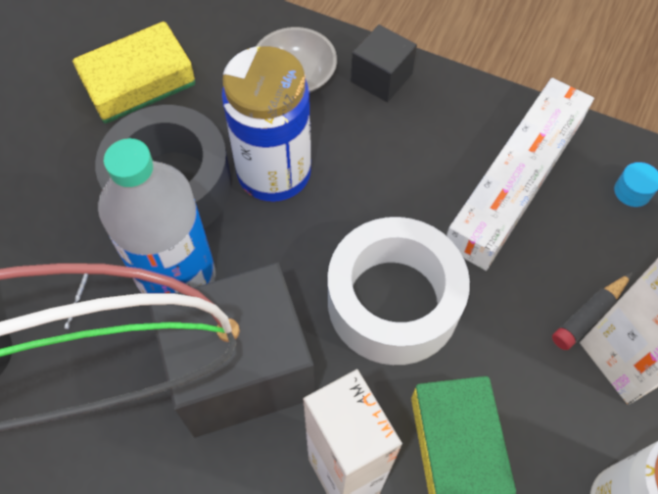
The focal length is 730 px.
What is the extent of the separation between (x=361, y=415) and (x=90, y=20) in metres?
0.573

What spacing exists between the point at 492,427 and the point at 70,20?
0.597m

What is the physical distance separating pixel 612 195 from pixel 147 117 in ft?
1.418

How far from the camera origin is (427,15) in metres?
1.631

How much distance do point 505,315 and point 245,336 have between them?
236mm

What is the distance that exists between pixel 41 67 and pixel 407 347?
1.582 ft

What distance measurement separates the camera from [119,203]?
49.6 centimetres

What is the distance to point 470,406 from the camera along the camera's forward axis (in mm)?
556

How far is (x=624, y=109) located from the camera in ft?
4.972

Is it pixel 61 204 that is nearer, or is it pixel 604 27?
pixel 61 204

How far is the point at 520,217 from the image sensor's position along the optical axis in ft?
2.194

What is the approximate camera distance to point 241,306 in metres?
0.530

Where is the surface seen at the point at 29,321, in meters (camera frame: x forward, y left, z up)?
(0.305, 0.127, -0.031)

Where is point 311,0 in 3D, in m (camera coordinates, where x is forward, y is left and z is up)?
(1.651, 0.039, 0.556)

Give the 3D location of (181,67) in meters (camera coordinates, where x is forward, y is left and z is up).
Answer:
(0.709, 0.144, 0.176)

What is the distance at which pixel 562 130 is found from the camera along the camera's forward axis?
671 mm

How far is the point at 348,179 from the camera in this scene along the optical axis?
0.689 m

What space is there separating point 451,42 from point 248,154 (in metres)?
1.102

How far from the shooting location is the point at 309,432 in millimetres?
468
